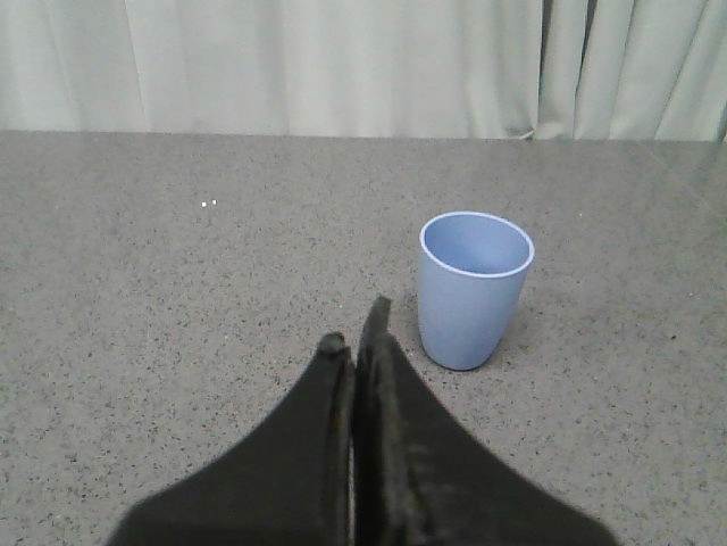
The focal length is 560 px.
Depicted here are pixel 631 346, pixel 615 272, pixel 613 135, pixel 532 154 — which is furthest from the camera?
pixel 613 135

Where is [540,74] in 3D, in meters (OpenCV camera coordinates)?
(0.229, -0.226, 0.731)

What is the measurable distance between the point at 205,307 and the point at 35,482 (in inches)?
6.86

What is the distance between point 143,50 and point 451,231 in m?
0.477

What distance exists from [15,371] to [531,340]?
397 mm

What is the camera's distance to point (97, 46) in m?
0.674

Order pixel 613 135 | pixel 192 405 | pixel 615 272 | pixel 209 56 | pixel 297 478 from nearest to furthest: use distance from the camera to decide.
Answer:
pixel 297 478, pixel 192 405, pixel 615 272, pixel 209 56, pixel 613 135

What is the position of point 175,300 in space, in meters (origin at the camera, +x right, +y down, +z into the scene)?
(-0.163, 0.046, 0.481)

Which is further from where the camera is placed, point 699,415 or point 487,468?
point 699,415

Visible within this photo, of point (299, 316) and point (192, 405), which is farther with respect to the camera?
point (299, 316)

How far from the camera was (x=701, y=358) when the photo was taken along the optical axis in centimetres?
45.0

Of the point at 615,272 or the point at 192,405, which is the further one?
the point at 615,272

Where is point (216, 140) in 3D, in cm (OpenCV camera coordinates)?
(-19.5, -14.1, 73.7)

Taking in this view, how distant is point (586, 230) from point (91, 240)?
50.7cm

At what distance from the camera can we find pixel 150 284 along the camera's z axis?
498 mm

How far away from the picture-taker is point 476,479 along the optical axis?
0.226ft

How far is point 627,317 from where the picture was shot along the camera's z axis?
48.8cm

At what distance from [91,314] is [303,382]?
424 millimetres

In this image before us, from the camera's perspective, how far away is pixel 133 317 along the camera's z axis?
462 mm

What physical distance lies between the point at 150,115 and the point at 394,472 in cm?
74.3

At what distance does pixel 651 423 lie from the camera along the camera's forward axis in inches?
15.62

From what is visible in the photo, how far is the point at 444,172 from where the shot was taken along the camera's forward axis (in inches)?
27.27

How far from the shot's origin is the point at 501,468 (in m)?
0.073
